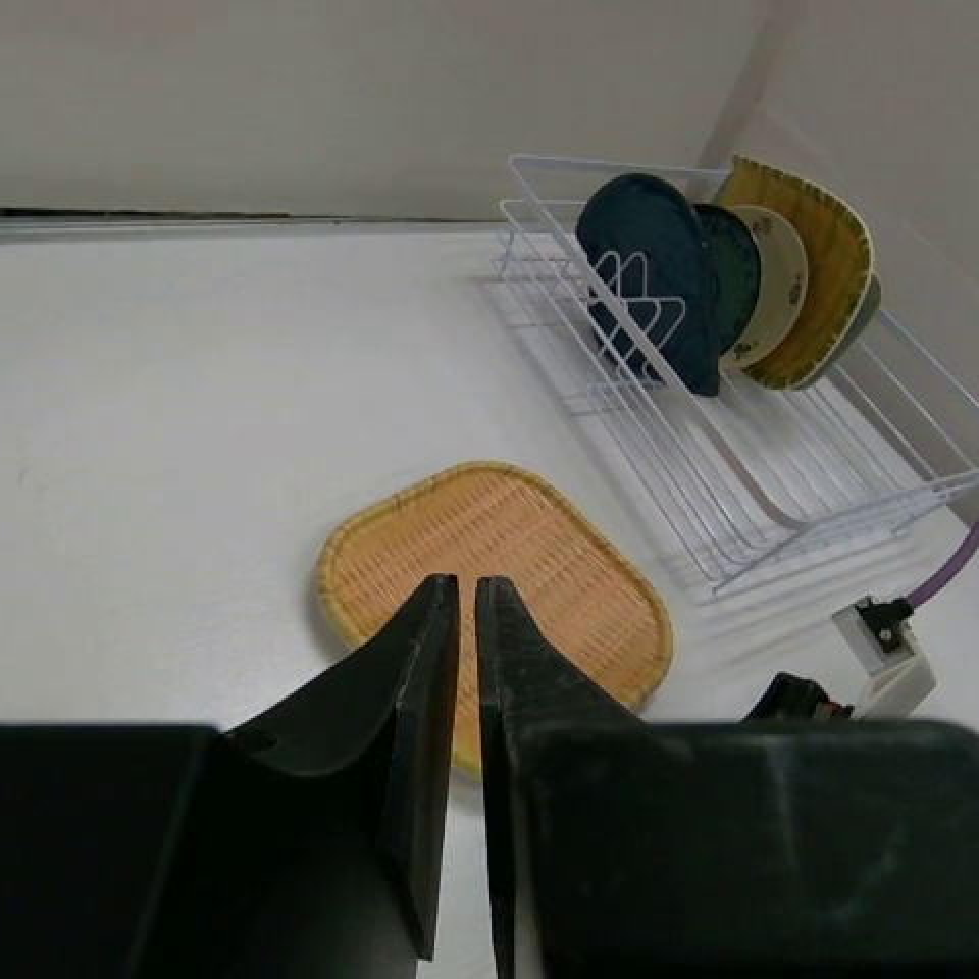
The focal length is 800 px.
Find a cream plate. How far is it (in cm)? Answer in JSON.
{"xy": [782, 296], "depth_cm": 69.8}
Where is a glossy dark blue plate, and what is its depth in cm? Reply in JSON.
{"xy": [637, 215], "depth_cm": 67.1}
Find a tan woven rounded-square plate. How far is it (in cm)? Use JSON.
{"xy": [478, 521], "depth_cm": 53.6}
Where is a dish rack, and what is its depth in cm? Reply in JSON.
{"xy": [763, 504], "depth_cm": 51.1}
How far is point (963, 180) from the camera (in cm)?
74.8
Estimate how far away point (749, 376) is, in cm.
74.4
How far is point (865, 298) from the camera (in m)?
0.641
